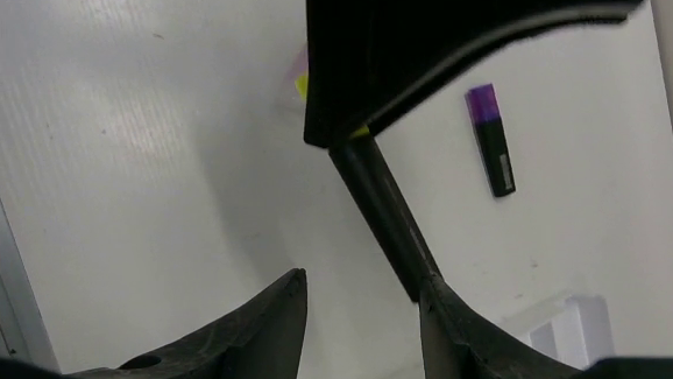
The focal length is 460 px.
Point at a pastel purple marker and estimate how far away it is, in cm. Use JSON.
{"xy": [481, 97], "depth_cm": 41.6}
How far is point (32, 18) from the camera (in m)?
0.267
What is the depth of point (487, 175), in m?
0.437
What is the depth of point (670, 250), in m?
0.588
